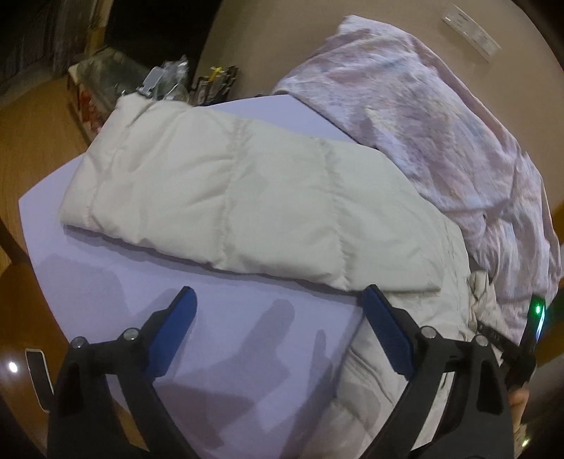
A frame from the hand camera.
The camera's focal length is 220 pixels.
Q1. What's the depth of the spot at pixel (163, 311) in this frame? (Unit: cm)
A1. 8.2

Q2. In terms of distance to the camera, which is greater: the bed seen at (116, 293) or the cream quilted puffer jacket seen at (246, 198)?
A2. cream quilted puffer jacket

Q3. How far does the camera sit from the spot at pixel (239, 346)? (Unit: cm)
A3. 12.3

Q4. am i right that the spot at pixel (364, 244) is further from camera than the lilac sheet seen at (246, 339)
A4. Yes

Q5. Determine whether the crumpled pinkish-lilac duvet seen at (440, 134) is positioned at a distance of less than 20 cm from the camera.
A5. No

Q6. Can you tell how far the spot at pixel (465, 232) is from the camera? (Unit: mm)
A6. 367

